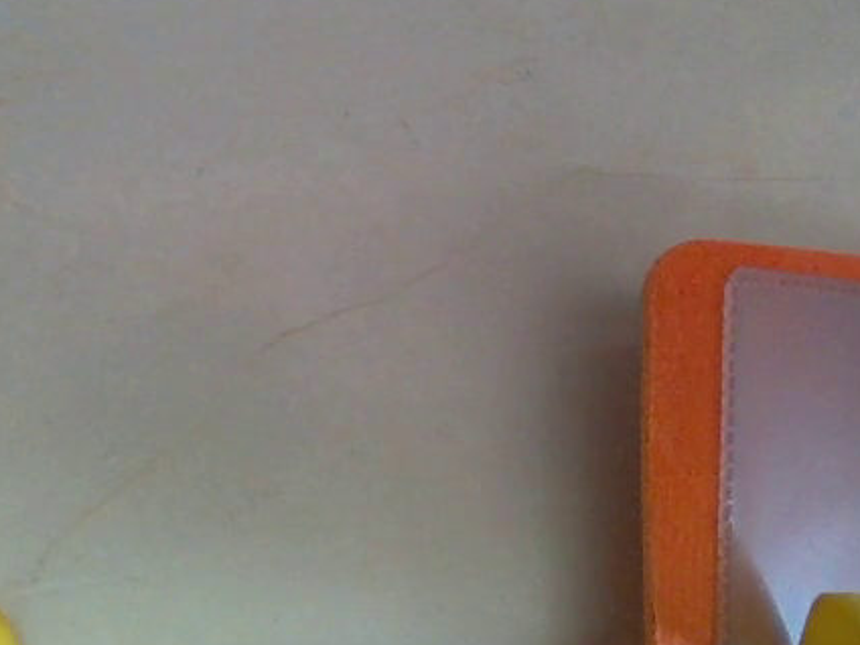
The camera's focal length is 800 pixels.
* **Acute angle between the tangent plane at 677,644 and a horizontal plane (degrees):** 2°
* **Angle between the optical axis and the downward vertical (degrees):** 18°
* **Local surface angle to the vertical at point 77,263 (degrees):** 90°
